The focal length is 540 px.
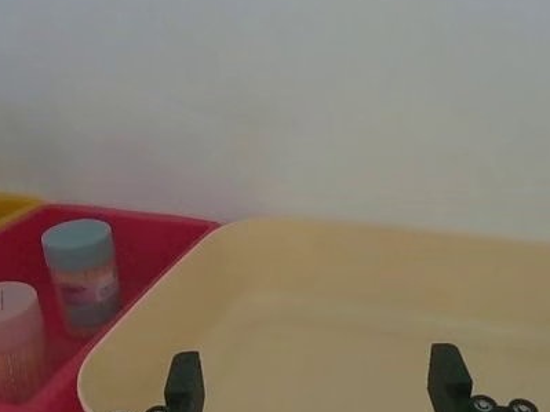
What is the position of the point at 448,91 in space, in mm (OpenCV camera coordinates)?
(120, -79, 375)

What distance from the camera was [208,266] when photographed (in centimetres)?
40.4

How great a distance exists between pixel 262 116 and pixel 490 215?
0.613 feet

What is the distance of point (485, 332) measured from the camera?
1.280 feet

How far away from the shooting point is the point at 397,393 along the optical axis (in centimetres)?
35.4

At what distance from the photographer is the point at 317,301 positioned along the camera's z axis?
0.442 metres

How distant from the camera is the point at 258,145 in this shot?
43.6cm

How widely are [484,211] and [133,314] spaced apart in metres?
0.256

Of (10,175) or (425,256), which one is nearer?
(425,256)

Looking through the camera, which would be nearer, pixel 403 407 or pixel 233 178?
pixel 403 407

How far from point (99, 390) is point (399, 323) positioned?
0.792ft

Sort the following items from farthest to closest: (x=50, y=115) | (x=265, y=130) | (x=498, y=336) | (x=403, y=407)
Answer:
(x=50, y=115) → (x=265, y=130) → (x=498, y=336) → (x=403, y=407)

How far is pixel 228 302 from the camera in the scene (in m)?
0.431

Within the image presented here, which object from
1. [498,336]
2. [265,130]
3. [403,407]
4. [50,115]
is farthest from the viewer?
[50,115]

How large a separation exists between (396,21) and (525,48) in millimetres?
86

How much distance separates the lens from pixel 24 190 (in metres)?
0.520

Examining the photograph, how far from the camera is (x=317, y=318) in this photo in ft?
1.409

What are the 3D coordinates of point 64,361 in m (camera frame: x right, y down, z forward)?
(-0.151, 0.112, 0.385)

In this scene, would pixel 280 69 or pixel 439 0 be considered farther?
pixel 280 69

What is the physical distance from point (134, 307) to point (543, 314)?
289 mm

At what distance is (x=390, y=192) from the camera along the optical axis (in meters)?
0.414

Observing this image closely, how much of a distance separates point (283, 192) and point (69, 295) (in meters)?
0.181

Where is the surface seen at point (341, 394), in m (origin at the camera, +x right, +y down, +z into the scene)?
(0.045, 0.127, 0.356)
